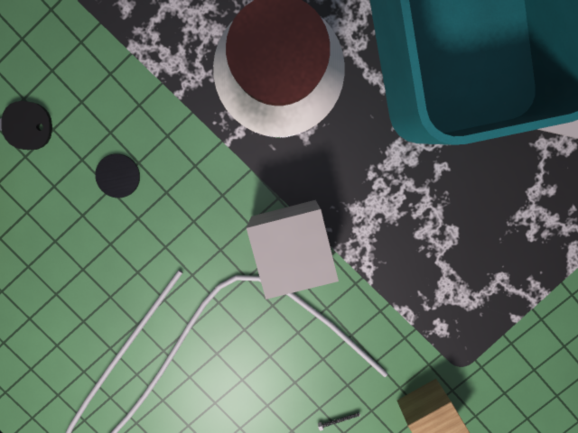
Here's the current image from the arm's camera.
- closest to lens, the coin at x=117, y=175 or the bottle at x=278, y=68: bottle
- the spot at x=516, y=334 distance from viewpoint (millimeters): 306
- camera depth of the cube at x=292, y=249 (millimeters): 255
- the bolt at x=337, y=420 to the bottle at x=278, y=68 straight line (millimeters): 243
